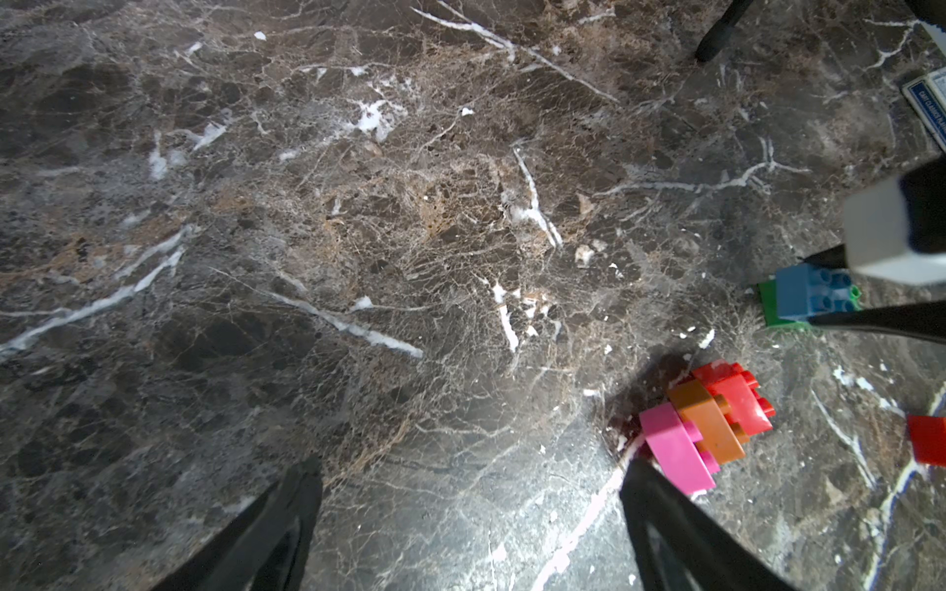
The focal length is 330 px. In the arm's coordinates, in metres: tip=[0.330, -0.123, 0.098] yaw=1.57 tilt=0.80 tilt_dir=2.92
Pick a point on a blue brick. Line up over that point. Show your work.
Blue brick: pixel (813, 290)
Going straight down, the gripper lands at: (430, 440)
Gap right in the picture ~ 0.234 m
Gap up in the picture ~ 0.079 m
Picture right, in the arm's axes = (cos(yaw), sin(yaw)) = (cos(1.57), sin(1.57)) = (0.001, 1.000)
Picture up, in the arm's axes = (-sin(yaw), cos(yaw)) = (-1.000, 0.001)
Move = gap right * picture right + gap up * picture up = 0.234 * (0.001, 1.000) + 0.079 * (-1.000, 0.001) = (-0.079, 0.234) m
Target = tip + move = (0.330, -0.123) + (-0.079, 0.234) = (0.251, 0.111) m
Distance to move = sqrt((-0.079)**2 + 0.234**2) = 0.247 m
Lined up already (within 0.02 m)? 0.247 >= 0.02, so no
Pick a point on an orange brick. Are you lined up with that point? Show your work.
Orange brick: pixel (694, 403)
Going straight down, the gripper lands at: (430, 440)
Gap right in the picture ~ 0.141 m
Gap up in the picture ~ 0.017 m
Picture right, in the arm's axes = (cos(yaw), sin(yaw)) = (cos(1.57), sin(1.57)) = (0.001, 1.000)
Picture up, in the arm's axes = (-sin(yaw), cos(yaw)) = (-1.000, 0.001)
Move = gap right * picture right + gap up * picture up = 0.141 * (0.001, 1.000) + 0.017 * (-1.000, 0.001) = (-0.017, 0.141) m
Target = tip + move = (0.330, -0.123) + (-0.017, 0.141) = (0.313, 0.018) m
Distance to move = sqrt((-0.017)**2 + 0.141**2) = 0.142 m
Lined up (within 0.02 m)? 0.142 >= 0.02, so no
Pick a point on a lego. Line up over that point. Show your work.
Lego: pixel (671, 436)
Going straight down, the gripper lands at: (430, 440)
Gap right in the picture ~ 0.124 m
Gap up in the picture ~ 0.001 m
Picture right, in the arm's axes = (cos(yaw), sin(yaw)) = (cos(1.57), sin(1.57)) = (0.001, 1.000)
Picture up, in the arm's axes = (-sin(yaw), cos(yaw)) = (-1.000, 0.001)
Move = gap right * picture right + gap up * picture up = 0.124 * (0.001, 1.000) + 0.001 * (-1.000, 0.001) = (-0.001, 0.124) m
Target = tip + move = (0.330, -0.123) + (-0.001, 0.124) = (0.329, 0.001) m
Distance to move = sqrt((-0.001)**2 + 0.124**2) = 0.124 m
Lined up already (within 0.02 m)? 0.124 >= 0.02, so no
